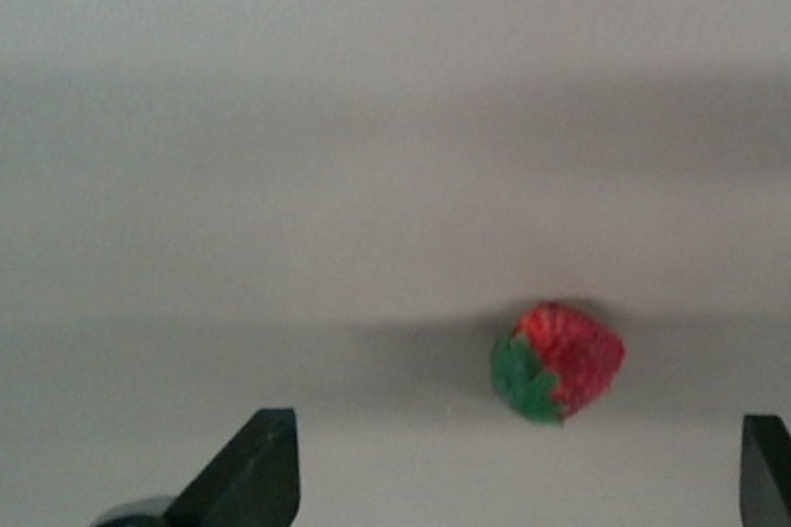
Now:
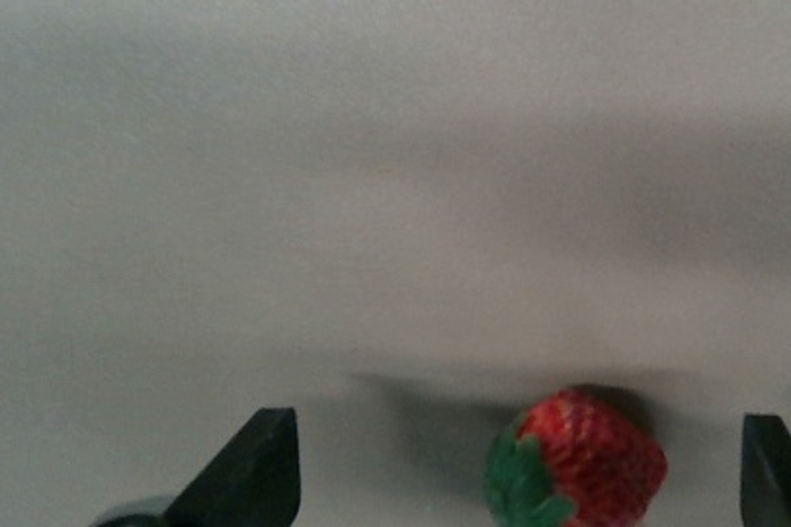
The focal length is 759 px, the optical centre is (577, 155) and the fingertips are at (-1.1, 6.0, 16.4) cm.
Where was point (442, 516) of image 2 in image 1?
[453, 404]
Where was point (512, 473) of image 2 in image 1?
[511, 362]
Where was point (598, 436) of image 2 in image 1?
[571, 329]
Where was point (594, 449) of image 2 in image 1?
[569, 338]
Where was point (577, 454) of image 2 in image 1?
[557, 343]
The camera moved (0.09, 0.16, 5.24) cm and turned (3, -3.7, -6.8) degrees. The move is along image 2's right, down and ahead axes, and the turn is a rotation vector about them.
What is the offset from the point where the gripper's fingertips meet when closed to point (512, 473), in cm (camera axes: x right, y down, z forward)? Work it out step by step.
Same point in image 1: (511, 362)
Lens distortion: small
Without the rotation = (511, 362) rotated by (-3, 3.7, 6.8) degrees = (533, 398)
Parallax in y = 398 - 473 = -75 px
Pixels from centre = 398 - 155 = 243 px
Depth = (focal length · move down - pixels from centre · move ahead) / parallax = (759 · 0.16 - 243 · 5.24) / (-75) = (121.44 - 1273.32) / (-75) = -1151.88 / (-75) = 15.4 cm
Right of the camera = (x - centre x) · depth / focal length = (512 - 577) · 15.4 / 759 = -1.3 cm
Down from the camera = (y - centre y) · depth / focal length = (473 - 155) · 15.4 / 759 = 6.5 cm
From the fingertips = (right, down, depth) - fingertips = (-1.3, 6.5, 15.4) - (-1.1, 6.0, 16.4) = (-0.2, 0.5, -1.0) cm
Is that point where the fingertips would close? yes
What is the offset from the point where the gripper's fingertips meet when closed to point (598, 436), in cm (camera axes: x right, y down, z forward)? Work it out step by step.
Same point in image 1: (571, 329)
Lens distortion: small
Without the rotation = (571, 329) rotated by (-3, 3.7, 6.8) degrees = (597, 372)
Parallax in y = 372 - 436 = -64 px
Pixels from centre = 372 - 155 = 217 px
Depth = (focal length · move down - pixels from centre · move ahead) / parallax = (759 · 0.16 - 217 · 5.24) / (-64) = (121.44 - 1137.08) / (-64) = -1015.64 / (-64) = 15.9 cm
Right of the camera = (x - centre x) · depth / focal length = (598 - 577) · 15.9 / 759 = 0.4 cm
Down from the camera = (y - centre y) · depth / focal length = (436 - 155) · 15.9 / 759 = 5.9 cm
From the fingertips = (right, down, depth) - fingertips = (0.4, 5.9, 15.9) - (-1.1, 6.0, 16.4) = (1.5, -0.1, -0.5) cm
Is that point where the fingertips would close? yes
